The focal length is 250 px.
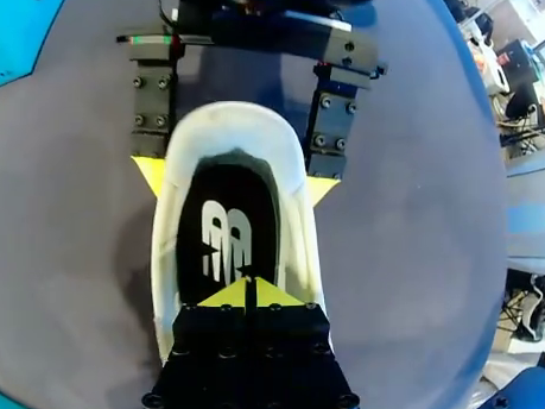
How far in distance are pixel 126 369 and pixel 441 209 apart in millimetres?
342

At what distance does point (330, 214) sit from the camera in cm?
20.0

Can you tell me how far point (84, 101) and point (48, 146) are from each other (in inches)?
2.10

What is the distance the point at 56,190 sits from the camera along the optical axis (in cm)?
15.1

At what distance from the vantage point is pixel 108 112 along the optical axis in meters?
0.165

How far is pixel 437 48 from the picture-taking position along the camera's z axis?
25.5 centimetres

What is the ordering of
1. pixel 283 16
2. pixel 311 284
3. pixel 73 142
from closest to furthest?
pixel 283 16, pixel 311 284, pixel 73 142

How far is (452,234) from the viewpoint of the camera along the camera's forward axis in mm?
233

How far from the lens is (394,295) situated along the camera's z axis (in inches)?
8.32

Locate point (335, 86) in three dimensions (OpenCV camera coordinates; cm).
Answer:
(3.2, -5.7, 11.1)

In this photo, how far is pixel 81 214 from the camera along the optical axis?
0.157m

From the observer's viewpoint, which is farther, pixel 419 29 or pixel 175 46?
pixel 419 29

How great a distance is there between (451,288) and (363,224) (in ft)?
0.533

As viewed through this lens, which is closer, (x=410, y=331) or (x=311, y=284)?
(x=311, y=284)

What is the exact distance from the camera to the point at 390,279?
0.210 m

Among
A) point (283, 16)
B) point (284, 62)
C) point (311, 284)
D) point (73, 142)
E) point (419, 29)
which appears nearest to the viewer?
point (283, 16)

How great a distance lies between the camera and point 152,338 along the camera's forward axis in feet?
0.538

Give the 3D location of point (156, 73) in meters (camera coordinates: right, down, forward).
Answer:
(-0.056, -0.064, 0.101)

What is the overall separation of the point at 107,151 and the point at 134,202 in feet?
0.159

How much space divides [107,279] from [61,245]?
5.1 centimetres

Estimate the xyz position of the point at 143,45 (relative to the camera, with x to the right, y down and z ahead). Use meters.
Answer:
(-0.061, -0.075, 0.090)

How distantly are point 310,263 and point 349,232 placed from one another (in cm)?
10.8

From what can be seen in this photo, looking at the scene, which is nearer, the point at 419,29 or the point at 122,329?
the point at 122,329
